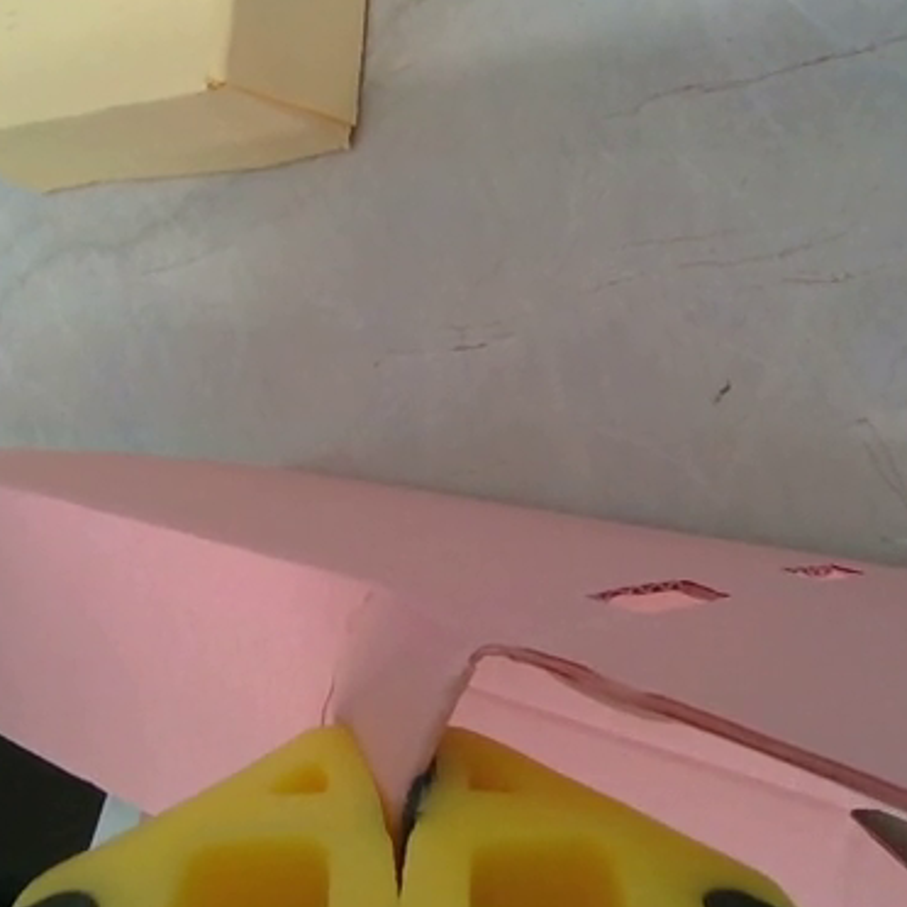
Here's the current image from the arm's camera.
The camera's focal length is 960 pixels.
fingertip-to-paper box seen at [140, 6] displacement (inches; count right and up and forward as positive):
[-2, +2, +6]
